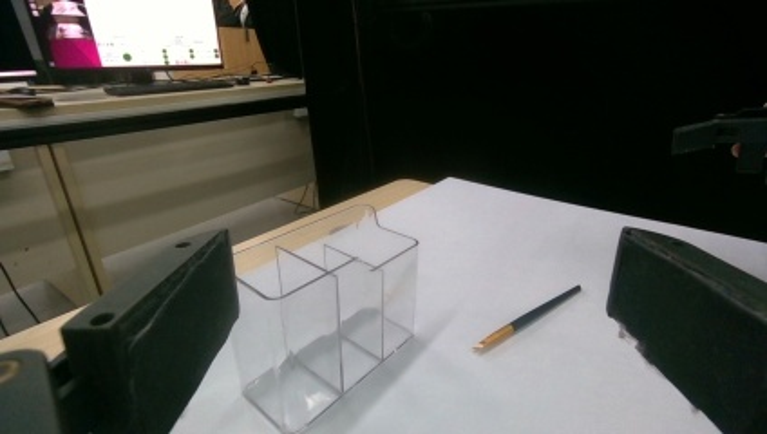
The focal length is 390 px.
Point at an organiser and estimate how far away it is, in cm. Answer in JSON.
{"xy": [326, 277], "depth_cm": 21.8}
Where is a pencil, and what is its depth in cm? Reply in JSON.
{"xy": [525, 320], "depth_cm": 32.9}
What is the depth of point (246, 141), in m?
1.651
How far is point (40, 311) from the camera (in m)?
1.224
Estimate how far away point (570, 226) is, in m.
0.506
